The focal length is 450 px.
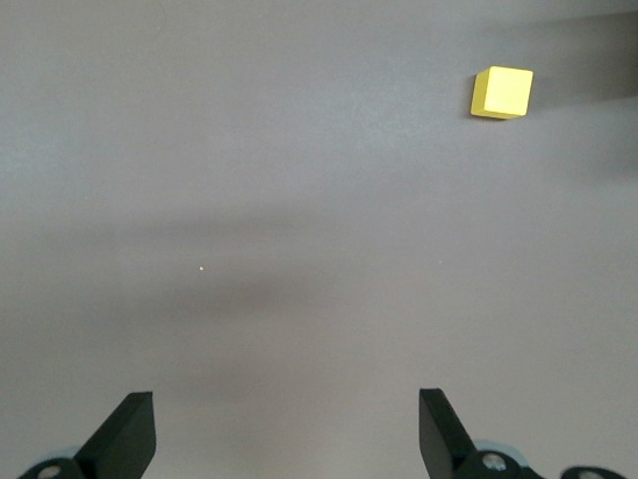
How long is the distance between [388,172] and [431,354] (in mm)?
250

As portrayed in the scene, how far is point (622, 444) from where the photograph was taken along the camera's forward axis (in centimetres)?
62.7

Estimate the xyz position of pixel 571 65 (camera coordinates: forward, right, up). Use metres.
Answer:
(0.544, 0.308, 0.213)

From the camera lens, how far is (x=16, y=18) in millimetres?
535

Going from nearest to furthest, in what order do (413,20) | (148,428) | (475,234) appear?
(148,428), (413,20), (475,234)

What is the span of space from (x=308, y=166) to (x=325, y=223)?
0.07 m

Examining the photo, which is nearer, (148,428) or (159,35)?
(148,428)

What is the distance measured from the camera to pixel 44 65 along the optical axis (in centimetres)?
54.5

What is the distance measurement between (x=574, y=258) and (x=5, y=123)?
2.453ft

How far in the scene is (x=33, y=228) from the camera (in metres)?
0.58

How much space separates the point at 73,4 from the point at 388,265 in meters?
0.50

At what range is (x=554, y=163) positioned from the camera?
56.4 centimetres

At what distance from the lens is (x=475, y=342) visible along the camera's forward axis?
23.74 inches

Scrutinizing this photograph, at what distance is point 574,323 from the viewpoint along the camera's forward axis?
59.8 centimetres

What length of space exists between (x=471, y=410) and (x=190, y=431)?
0.39 meters

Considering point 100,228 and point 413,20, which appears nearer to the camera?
point 413,20

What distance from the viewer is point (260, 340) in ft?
1.98

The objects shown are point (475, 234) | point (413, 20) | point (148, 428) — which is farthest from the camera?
point (475, 234)

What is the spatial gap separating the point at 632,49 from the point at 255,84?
461mm

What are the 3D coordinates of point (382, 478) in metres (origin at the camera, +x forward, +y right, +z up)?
(0.637, 0.091, -0.338)

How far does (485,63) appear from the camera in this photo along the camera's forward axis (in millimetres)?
544

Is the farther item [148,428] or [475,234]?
[475,234]

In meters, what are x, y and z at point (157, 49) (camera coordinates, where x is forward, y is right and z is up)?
(0.542, -0.197, 0.232)
